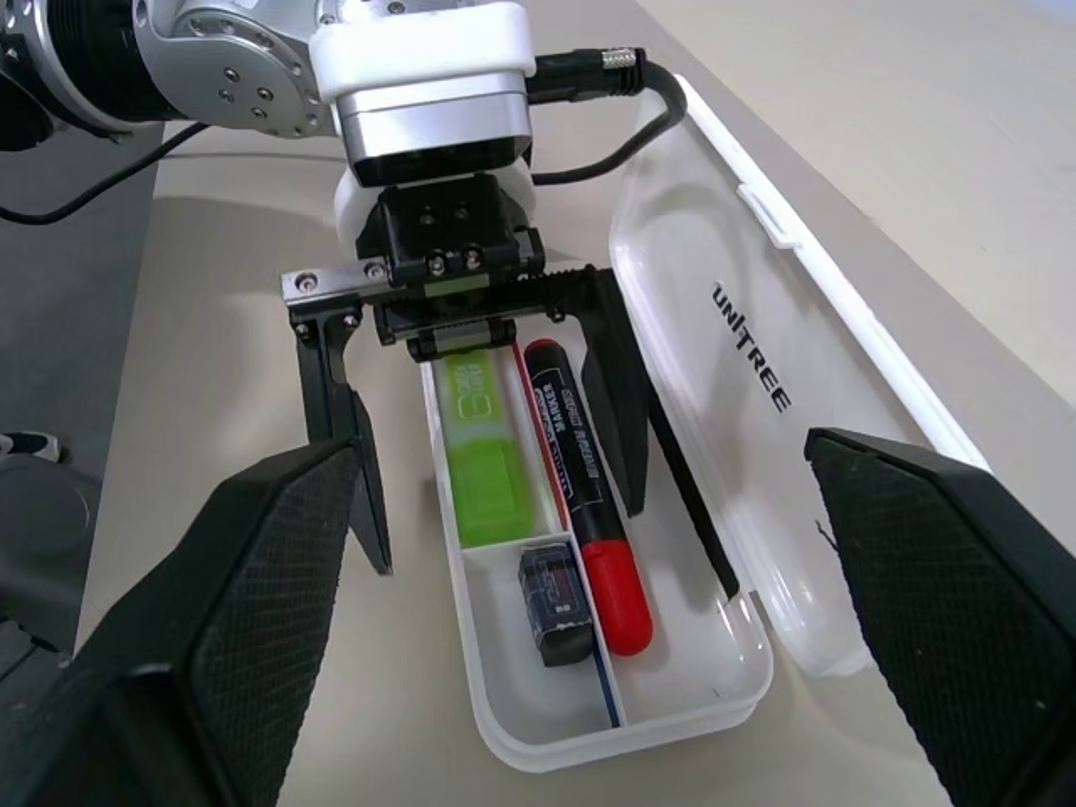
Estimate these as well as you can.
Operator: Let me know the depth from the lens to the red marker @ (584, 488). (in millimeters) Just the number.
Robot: 217
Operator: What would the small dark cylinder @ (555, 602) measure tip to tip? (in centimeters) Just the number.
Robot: 3.6
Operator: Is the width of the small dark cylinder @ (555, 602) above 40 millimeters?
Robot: nope
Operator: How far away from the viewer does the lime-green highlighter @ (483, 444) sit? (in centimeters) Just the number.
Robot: 22.9
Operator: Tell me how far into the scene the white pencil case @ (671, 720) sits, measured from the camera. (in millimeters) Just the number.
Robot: 175
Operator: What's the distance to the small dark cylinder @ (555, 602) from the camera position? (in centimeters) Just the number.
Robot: 19.2
